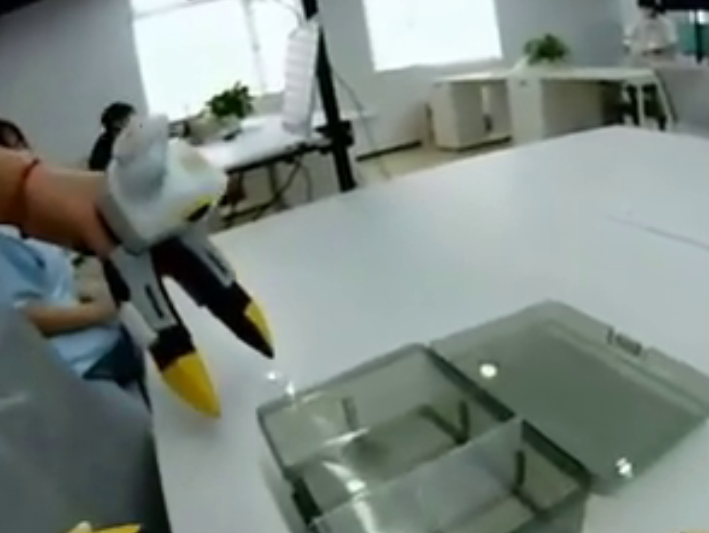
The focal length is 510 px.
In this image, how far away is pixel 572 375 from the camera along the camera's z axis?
0.962 ft

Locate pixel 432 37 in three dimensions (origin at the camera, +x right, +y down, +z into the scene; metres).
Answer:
(0.790, -2.506, 5.117)

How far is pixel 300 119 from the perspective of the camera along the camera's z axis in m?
1.032

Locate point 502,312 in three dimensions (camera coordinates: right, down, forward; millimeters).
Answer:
(129, 39, 432)

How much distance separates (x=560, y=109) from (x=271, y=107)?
2701mm

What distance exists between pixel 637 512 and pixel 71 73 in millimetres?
5377

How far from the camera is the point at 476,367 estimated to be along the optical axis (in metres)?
0.319

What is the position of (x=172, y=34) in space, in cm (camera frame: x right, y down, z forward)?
(-182.2, -228.4, 444.1)

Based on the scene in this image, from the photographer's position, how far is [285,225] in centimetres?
83.2

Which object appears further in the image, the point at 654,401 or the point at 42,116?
the point at 42,116

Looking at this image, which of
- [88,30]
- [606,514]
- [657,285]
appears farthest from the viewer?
[88,30]

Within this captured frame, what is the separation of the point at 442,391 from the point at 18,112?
536.7cm

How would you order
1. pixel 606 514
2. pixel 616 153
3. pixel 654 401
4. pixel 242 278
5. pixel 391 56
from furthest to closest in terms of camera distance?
pixel 391 56 > pixel 616 153 > pixel 242 278 > pixel 654 401 > pixel 606 514

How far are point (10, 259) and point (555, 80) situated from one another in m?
3.863

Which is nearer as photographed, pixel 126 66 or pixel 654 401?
pixel 654 401

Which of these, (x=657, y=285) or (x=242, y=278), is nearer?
(x=657, y=285)

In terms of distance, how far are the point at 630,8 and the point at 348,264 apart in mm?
6055

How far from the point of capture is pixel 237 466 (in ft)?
1.033

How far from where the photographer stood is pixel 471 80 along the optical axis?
4.579 metres

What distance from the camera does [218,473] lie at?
31.1 cm

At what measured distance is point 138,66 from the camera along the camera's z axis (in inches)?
173.86

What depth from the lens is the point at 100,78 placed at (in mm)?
4320

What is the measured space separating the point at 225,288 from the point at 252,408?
0.313ft
